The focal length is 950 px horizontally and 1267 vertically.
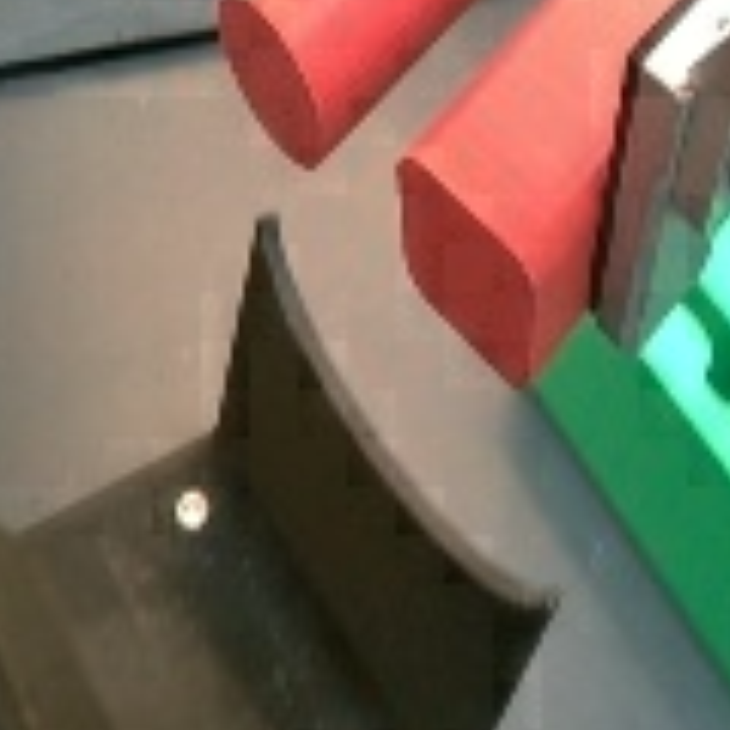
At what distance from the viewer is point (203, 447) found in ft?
1.04

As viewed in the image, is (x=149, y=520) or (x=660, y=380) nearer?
(x=149, y=520)

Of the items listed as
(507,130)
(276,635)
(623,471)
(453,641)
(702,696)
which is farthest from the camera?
(623,471)

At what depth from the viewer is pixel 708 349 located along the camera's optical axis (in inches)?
13.98

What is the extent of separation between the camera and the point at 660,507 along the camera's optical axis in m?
0.35

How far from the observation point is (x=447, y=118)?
0.409ft

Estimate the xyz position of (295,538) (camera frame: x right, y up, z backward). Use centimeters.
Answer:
(-2.2, -4.1, -30.4)

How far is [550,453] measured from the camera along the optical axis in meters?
0.38

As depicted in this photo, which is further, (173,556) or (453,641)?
(173,556)

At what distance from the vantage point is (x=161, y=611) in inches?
11.03

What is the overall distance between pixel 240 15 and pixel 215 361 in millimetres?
218

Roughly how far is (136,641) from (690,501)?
0.19 metres

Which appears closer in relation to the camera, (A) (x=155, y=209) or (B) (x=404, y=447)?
(B) (x=404, y=447)

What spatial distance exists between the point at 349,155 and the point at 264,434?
174 mm

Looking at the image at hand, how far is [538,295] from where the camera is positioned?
0.382 ft

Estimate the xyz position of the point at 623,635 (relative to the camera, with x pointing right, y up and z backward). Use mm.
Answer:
(91, -71, -334)

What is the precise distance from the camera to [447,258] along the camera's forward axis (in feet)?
0.42

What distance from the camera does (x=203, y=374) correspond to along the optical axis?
0.35m

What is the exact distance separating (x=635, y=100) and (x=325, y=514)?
7.73 inches

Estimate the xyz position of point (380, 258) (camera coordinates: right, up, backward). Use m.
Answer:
(0.007, 0.035, -0.413)

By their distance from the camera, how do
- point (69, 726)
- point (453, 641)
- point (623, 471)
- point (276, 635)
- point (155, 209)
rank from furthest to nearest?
point (155, 209)
point (623, 471)
point (276, 635)
point (453, 641)
point (69, 726)

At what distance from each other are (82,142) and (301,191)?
9.3 cm

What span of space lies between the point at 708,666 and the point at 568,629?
5.5 cm
